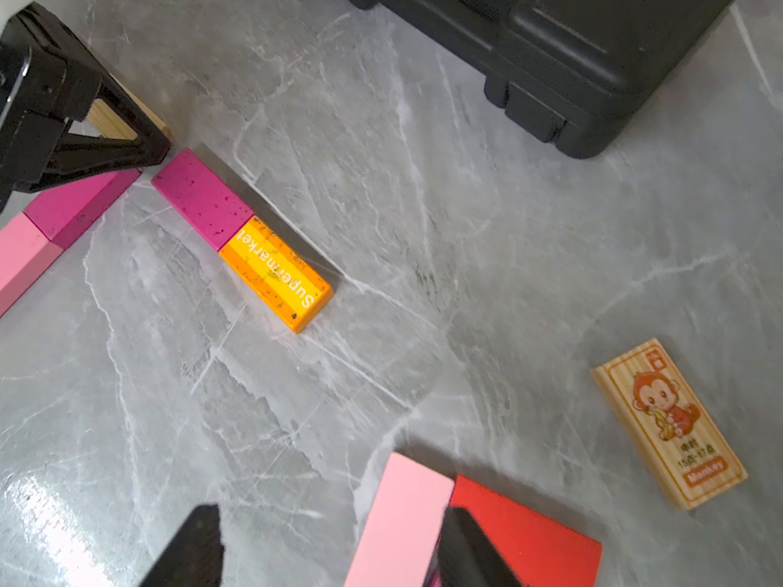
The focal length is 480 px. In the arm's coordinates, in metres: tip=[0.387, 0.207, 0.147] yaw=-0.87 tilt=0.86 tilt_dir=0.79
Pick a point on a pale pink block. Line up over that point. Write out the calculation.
Pale pink block: pixel (395, 540)
Spot straight below the gripper: (362, 499)
Error right in the image ≈ 0.015 m
Error up in the image ≈ -0.014 m
Image right, in the arm's axes = (cos(yaw), sin(yaw)) = (cos(-0.87), sin(-0.87)) = (0.645, -0.764)
Image up, in the arm's axes = (-sin(yaw), cos(yaw)) = (0.764, 0.645)
Move = error right × image right + error up × image up = 0.015 × (0.645, -0.764) + (-0.014) × (0.764, 0.645) = (-0.001, -0.020) m
Goal = tip + move = (0.387, 0.207) + (-0.001, -0.020) = (0.386, 0.187) m
Length of the move = √((-0.001)² + (-0.020)²) = 0.02002 m
Lined up already (within 0.02 m)? 0.02002 ≥ 0.02, so no
